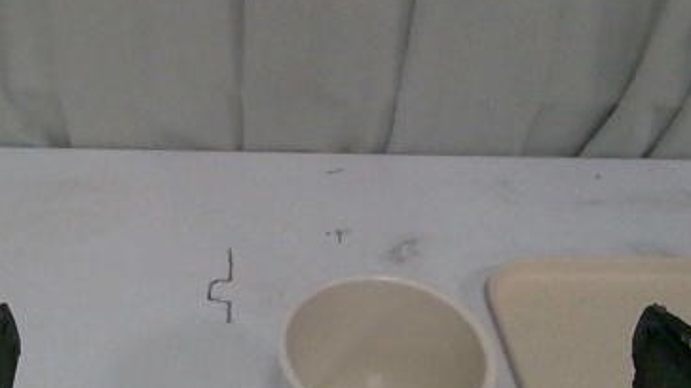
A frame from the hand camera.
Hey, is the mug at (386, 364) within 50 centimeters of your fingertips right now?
Yes.
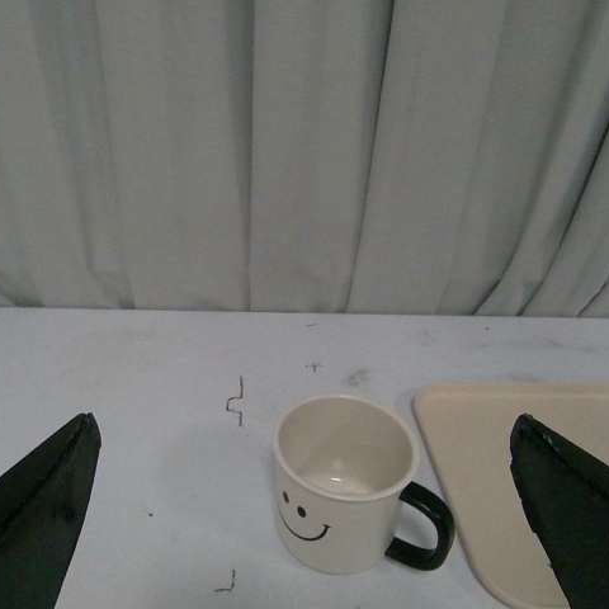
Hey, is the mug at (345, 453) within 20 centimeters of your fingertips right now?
No.
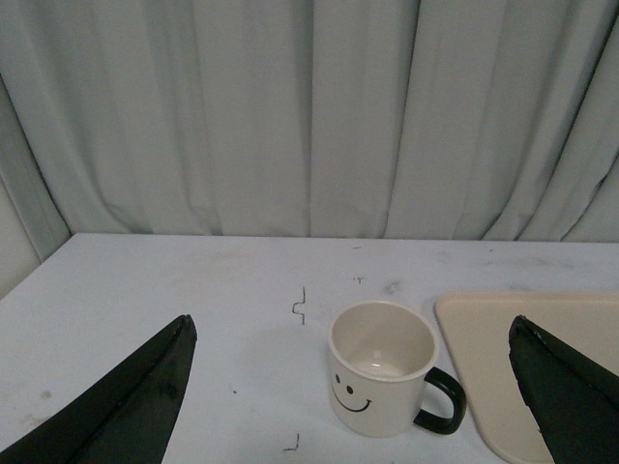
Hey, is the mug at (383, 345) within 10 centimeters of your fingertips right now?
No.
